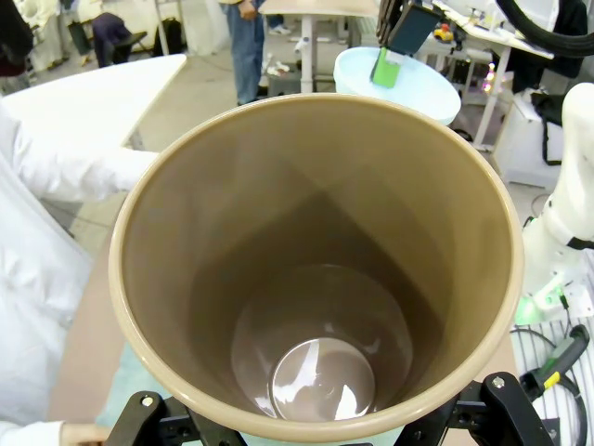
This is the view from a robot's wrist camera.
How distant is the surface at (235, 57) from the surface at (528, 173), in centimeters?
Looks like 204.2 centimeters.
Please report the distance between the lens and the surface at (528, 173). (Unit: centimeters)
Its depth is about 173.9 centimeters.
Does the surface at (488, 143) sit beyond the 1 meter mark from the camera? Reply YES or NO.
YES.
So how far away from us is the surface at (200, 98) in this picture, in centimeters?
259.9 centimeters, roughly.
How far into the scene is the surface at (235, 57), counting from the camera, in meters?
The depth is 2.036 meters.
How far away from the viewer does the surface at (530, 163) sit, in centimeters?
Estimated at 167.8 centimeters.
